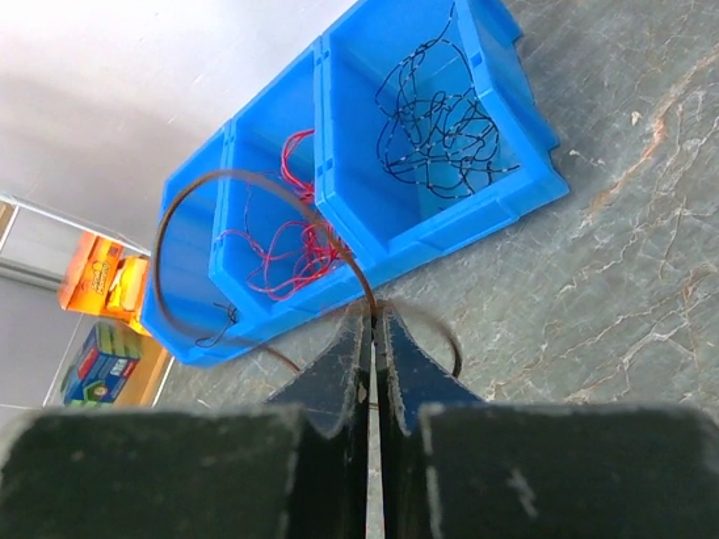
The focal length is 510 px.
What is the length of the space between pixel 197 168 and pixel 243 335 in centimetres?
23.3

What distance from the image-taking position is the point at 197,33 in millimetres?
682

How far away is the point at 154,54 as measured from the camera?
69.6 cm

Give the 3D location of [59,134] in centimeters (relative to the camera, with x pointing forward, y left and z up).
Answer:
(77.6, 45.0, 20.3)

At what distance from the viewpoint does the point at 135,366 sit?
2.575 feet

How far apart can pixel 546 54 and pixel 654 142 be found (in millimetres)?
141

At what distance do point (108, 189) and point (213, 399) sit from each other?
17.97 inches

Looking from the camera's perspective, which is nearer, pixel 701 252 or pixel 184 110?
pixel 701 252

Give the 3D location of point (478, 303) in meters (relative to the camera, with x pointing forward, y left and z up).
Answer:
(0.399, -0.093, -0.027)

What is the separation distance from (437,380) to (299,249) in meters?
0.475

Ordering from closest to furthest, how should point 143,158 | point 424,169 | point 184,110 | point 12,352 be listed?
1. point 424,169
2. point 184,110
3. point 143,158
4. point 12,352

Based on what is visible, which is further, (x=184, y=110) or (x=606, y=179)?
(x=184, y=110)

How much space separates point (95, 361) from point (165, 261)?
0.811ft

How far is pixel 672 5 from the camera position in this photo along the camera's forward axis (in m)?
0.359

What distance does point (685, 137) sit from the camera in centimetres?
32.4

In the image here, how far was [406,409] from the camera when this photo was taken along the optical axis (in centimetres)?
7.4

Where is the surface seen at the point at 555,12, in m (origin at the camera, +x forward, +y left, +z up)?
(0.437, -0.174, 0.228)

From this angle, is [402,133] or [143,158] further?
[143,158]

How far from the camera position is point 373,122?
470mm

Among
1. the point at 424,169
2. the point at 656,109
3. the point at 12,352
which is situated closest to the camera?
the point at 656,109

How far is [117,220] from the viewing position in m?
0.936

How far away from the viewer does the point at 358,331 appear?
0.395 feet

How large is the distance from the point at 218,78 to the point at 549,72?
0.494m
